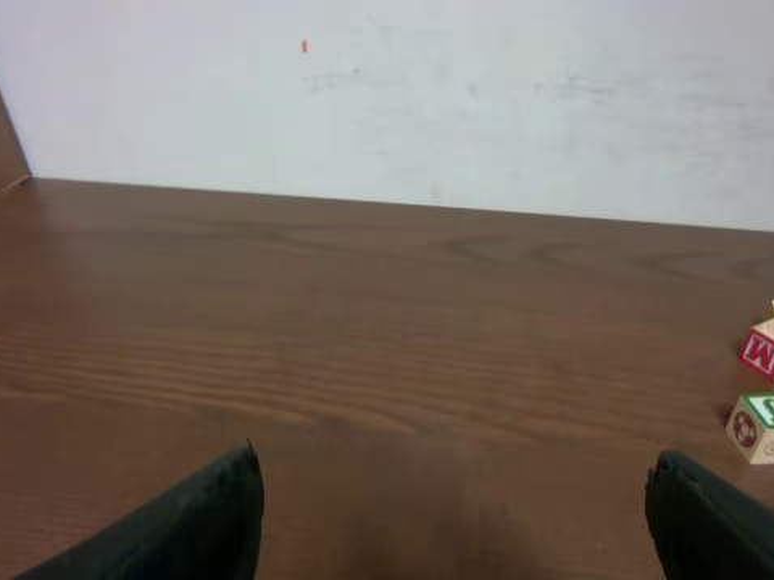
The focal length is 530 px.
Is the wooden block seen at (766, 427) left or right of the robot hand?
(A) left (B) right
B
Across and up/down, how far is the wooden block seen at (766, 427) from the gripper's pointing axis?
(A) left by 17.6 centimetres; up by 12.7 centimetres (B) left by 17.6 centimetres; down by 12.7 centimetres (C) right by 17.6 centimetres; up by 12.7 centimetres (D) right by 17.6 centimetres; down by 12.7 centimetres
D
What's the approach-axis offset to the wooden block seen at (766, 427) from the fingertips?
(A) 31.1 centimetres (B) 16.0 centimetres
B
